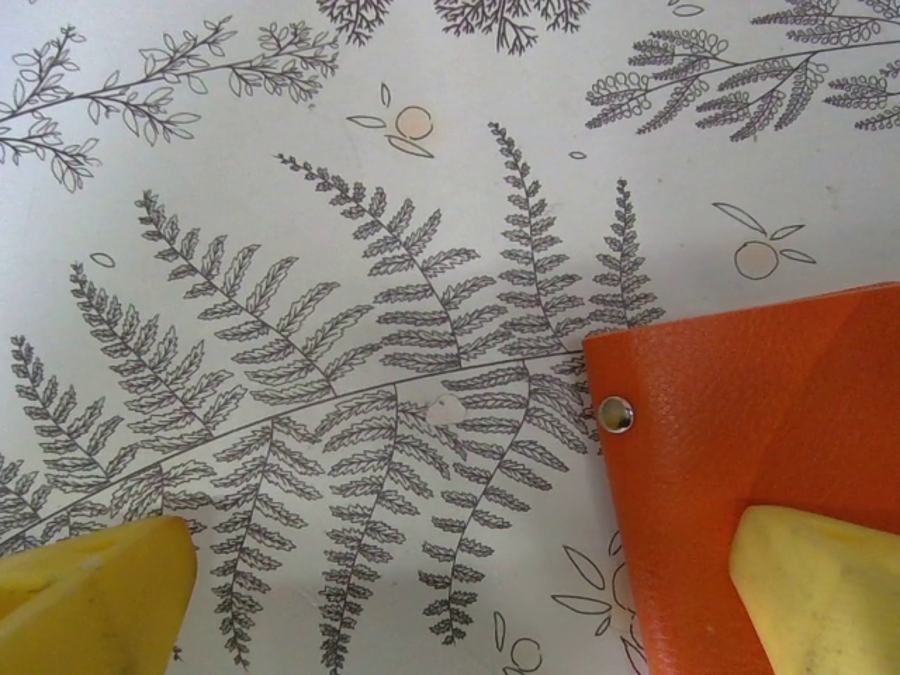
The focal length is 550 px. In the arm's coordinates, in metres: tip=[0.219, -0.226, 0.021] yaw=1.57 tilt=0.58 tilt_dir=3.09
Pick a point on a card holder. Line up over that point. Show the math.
Card holder: pixel (764, 404)
Going straight down, the gripper lands at: (463, 527)
Gap right in the picture ≈ 0.053 m
Gap up in the picture ≈ 0.022 m
Picture right, in the arm's axes = (cos(yaw), sin(yaw)) = (cos(1.57), sin(1.57)) = (0.001, 1.000)
Picture up, in the arm's axes = (-sin(yaw), cos(yaw)) = (-1.000, 0.001)
Move = gap right * picture right + gap up * picture up = 0.053 * (0.001, 1.000) + 0.022 * (-1.000, 0.001) = (-0.022, 0.053) m
New position = tip + move = (0.219, -0.226) + (-0.022, 0.053) = (0.197, -0.173) m
Distance to move = sqrt((-0.022)^2 + 0.053^2) = 0.057 m
Lined up already (within 0.02 m)? 0.057 >= 0.02, so no
